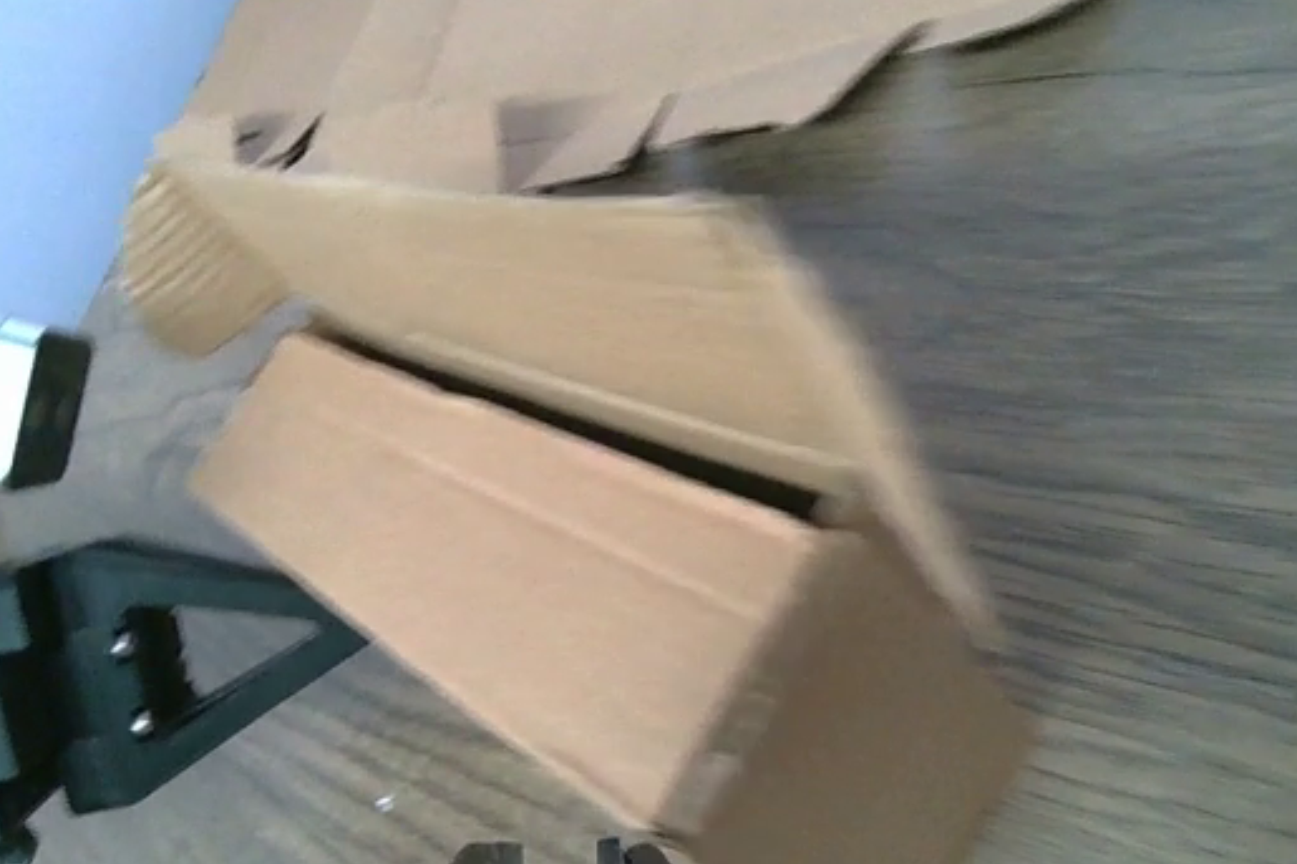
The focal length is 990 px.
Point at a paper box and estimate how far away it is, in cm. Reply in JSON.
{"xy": [555, 444], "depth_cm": 17.4}
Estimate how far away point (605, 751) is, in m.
0.140
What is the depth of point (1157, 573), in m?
0.188
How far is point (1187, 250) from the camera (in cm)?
20.8
